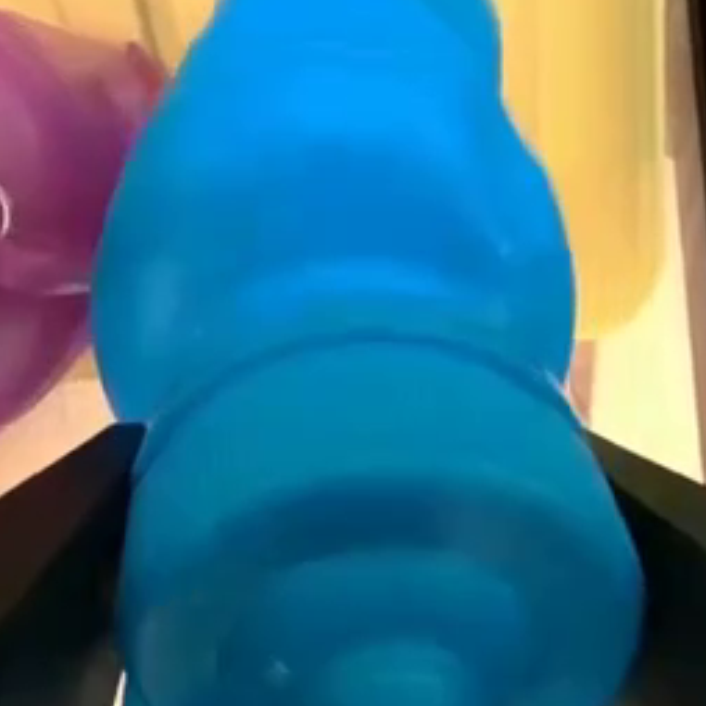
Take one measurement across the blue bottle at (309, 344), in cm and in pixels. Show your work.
Real span ≈ 5.6 cm
Edge pixels: (99, 360), (571, 325)
Apparent span = √((571 - 99)² + (360 - 325)²) = 473 px
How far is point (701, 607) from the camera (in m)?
0.073
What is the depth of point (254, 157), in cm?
9.9
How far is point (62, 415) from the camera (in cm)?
28.1
